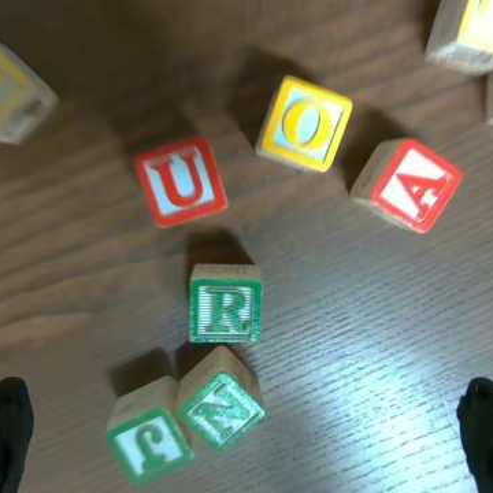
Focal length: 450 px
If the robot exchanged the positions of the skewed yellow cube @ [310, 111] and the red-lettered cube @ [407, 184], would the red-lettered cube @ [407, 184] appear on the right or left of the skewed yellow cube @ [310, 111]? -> Left.
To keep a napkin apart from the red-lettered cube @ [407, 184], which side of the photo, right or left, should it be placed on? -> Left.
